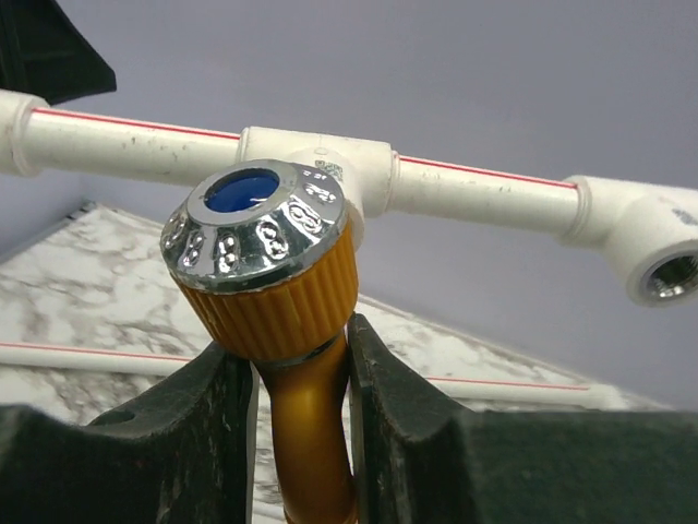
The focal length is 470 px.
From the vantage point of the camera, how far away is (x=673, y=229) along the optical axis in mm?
199

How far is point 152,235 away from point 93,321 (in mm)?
213

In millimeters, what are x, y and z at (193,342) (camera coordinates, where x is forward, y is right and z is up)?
(604, -203, -104)

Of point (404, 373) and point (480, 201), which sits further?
point (480, 201)

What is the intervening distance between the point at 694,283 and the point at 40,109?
0.914ft

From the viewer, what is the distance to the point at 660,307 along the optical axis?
0.680 feet

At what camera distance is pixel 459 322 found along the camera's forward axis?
722 mm

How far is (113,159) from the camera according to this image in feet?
0.617

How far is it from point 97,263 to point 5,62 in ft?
1.775

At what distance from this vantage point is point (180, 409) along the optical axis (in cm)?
7.5

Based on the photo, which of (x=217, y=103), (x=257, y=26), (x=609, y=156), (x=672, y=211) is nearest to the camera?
(x=672, y=211)

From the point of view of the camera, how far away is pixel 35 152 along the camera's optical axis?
7.14 inches

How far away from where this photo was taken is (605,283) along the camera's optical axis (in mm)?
619

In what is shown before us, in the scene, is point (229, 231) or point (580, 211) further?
point (580, 211)

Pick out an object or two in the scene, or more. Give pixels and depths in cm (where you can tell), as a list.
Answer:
- white tee [319,164]
- orange-yellow faucet [263,263]: 8.4 cm

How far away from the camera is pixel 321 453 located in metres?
0.108

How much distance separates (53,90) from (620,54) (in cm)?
50.4

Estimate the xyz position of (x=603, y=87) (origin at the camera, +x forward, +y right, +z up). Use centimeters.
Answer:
(50.4, 26.3, 18.1)
